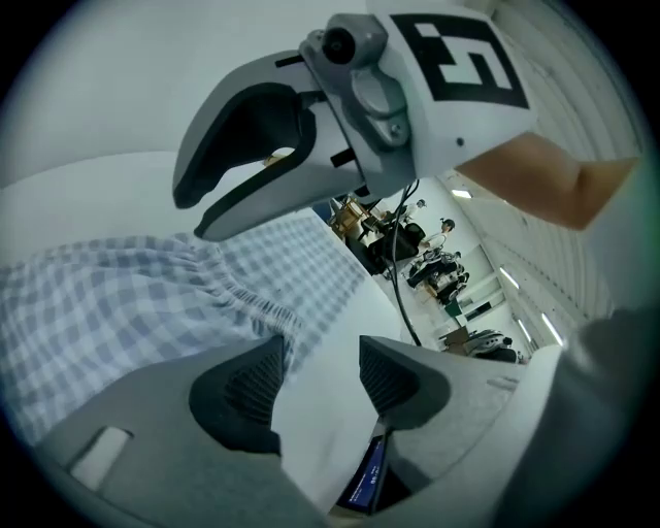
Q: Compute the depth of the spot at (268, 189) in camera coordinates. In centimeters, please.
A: 9.0 centimetres
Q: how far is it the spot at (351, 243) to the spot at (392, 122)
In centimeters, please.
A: 186.3 centimetres
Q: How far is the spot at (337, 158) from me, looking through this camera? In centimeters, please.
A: 8.8 centimetres
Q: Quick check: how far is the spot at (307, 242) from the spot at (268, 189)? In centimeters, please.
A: 20.8 centimetres
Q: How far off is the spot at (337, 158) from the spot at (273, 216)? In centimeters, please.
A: 5.6 centimetres
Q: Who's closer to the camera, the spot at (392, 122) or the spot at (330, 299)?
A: the spot at (392, 122)
